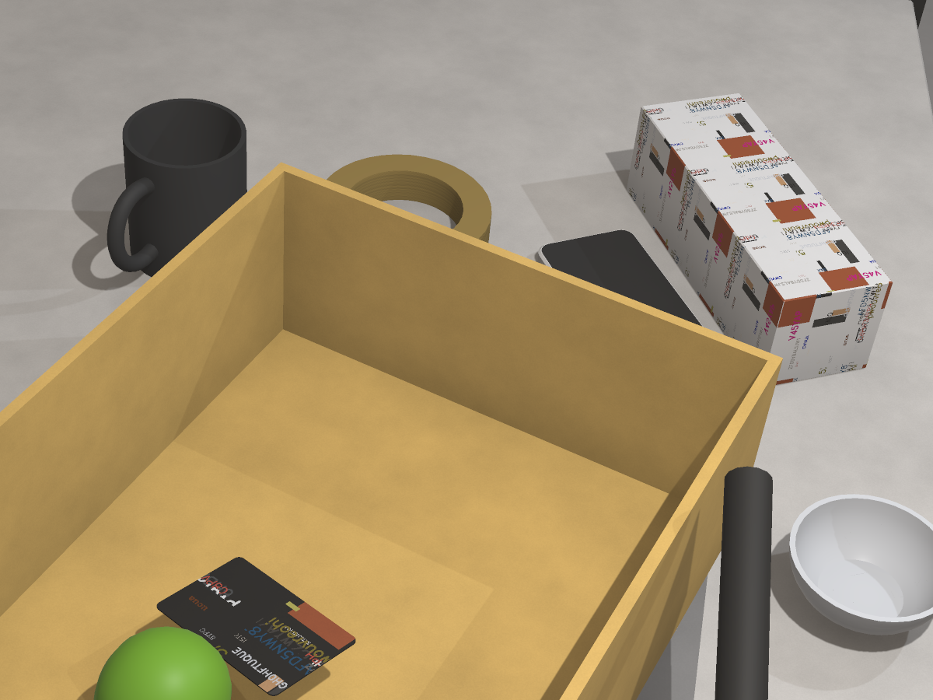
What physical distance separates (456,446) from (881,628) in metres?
0.254

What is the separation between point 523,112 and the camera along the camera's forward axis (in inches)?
47.93

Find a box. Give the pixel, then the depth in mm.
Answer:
[756, 236], 1012 mm

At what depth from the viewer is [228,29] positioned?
1269mm

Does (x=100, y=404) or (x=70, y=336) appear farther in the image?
(x=70, y=336)

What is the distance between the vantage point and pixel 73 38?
1244 millimetres

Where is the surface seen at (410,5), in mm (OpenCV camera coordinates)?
(-44, -268, 1316)

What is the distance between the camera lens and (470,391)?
0.968m

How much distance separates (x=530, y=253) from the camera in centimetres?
109.5

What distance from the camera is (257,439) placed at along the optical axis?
3.099ft

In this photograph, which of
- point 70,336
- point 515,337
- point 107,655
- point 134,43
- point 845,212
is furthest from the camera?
point 134,43

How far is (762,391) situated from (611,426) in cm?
12.0

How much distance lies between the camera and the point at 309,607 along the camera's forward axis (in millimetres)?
818

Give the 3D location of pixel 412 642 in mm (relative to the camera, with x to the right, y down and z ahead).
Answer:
(-27, 147, 847)

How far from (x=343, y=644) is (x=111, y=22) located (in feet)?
2.096

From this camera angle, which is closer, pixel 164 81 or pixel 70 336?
pixel 70 336

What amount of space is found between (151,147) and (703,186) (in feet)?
1.128

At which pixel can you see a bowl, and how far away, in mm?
[864, 563], 910 mm

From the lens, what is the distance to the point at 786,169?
1067 mm
